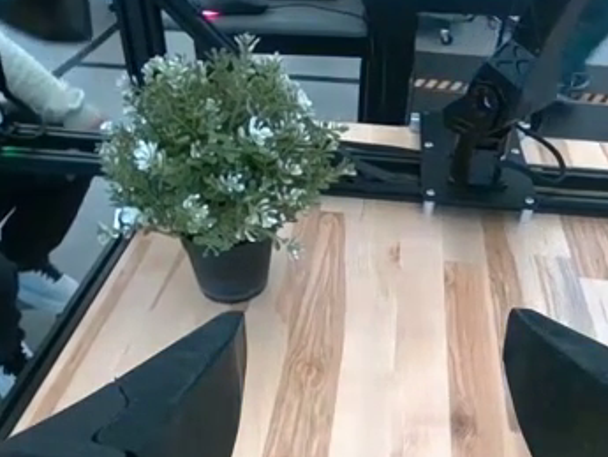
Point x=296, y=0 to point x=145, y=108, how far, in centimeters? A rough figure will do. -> Close to 70 centimeters.
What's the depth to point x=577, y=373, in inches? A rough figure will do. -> Maybe 3 inches.
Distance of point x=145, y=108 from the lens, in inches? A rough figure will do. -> Roughly 16 inches.
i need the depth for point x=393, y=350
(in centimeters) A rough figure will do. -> 48 centimeters.
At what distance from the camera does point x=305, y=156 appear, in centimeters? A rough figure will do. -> 44 centimeters.
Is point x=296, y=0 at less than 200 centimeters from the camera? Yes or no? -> yes
